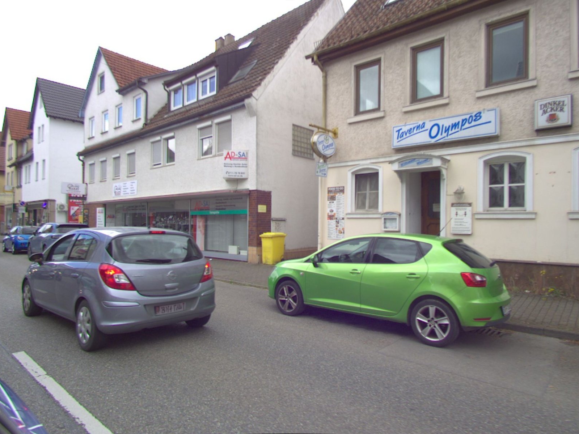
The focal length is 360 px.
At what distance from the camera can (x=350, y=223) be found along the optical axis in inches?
402

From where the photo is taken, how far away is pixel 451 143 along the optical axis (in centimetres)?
845

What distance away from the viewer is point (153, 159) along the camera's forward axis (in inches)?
712

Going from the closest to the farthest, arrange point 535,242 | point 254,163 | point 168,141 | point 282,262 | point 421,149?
point 282,262, point 535,242, point 421,149, point 254,163, point 168,141

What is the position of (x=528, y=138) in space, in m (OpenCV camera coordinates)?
(4.91, -1.56, 7.39)

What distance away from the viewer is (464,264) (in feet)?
14.9

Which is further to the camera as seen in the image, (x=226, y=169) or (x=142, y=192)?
(x=142, y=192)

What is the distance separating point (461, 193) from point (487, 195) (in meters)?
0.58

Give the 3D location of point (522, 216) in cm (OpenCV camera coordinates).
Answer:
(484, -1, 747)

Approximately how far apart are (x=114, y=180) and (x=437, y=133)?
18.5 meters

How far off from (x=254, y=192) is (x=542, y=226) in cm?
852

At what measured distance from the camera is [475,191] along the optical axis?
318 inches

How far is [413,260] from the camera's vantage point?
16.6 ft

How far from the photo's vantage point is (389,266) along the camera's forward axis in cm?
503

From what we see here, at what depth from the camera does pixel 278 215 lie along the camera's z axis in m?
13.6

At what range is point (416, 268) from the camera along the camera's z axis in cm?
478

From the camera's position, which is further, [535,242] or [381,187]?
[381,187]

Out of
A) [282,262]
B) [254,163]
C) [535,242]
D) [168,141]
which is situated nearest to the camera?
[282,262]

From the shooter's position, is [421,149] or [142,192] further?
[142,192]

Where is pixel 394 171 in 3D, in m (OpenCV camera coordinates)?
(2.72, -1.14, 9.32)

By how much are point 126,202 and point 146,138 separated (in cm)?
391

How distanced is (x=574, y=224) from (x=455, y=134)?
289cm

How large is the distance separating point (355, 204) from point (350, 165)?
1091 millimetres
